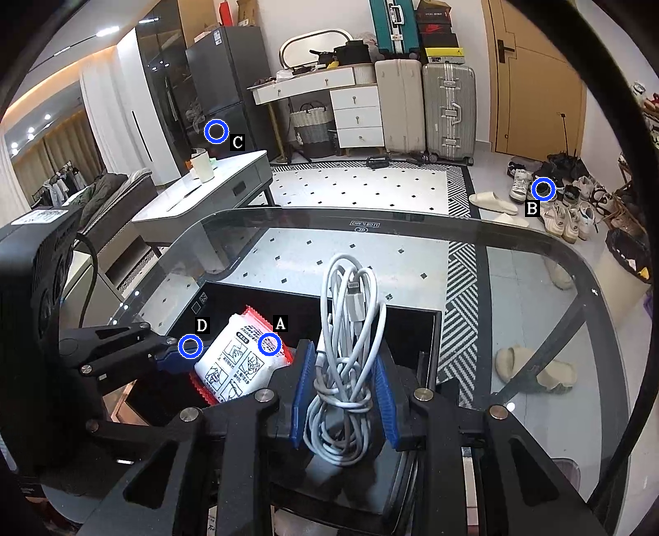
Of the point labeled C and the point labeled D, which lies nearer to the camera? The point labeled D.
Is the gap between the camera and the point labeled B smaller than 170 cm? Yep.
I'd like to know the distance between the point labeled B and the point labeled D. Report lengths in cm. 161.0 cm.
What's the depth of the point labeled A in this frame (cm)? 13.4 cm.
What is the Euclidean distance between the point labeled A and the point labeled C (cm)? 241.9 cm.
